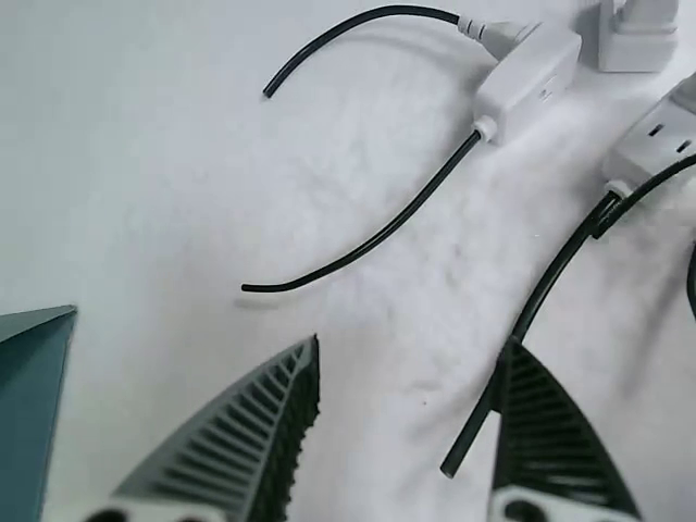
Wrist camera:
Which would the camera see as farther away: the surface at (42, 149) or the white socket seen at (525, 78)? the surface at (42, 149)
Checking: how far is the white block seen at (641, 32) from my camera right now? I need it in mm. 194 mm
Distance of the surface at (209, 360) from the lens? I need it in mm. 200 mm
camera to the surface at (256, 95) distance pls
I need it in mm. 246 mm
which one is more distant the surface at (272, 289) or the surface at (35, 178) the surface at (35, 178)
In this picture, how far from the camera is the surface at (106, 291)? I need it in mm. 221 mm
